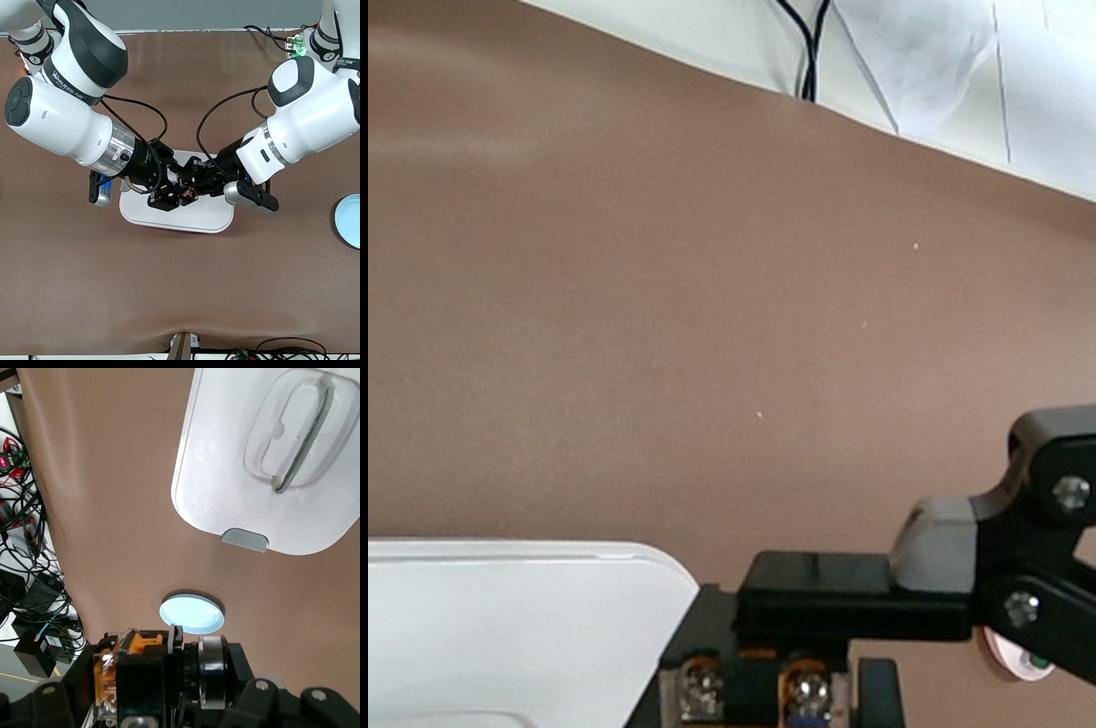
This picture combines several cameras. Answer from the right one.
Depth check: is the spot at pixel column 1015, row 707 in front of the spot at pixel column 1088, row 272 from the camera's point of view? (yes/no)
Yes
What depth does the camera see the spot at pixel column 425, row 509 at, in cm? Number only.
51.3
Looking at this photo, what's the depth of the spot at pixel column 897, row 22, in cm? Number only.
88.4
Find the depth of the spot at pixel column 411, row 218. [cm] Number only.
53.3
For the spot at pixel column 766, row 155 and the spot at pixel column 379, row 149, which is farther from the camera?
spot at pixel column 766, row 155
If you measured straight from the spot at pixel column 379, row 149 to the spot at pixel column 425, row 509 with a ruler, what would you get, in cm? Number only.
21.5
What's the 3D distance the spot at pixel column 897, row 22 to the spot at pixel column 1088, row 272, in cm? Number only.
44.1
